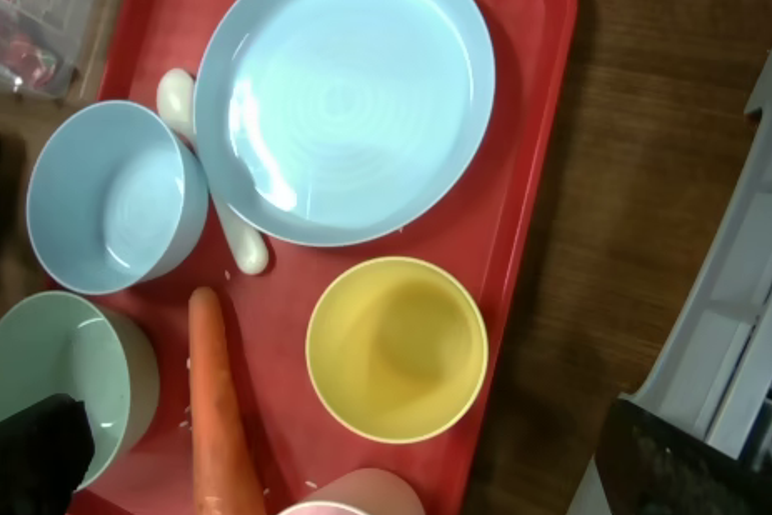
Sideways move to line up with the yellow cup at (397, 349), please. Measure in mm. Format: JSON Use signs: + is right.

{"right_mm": 31}

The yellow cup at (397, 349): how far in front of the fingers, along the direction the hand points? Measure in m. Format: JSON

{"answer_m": 0.163}

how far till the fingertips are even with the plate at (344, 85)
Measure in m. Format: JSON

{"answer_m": 0.266}

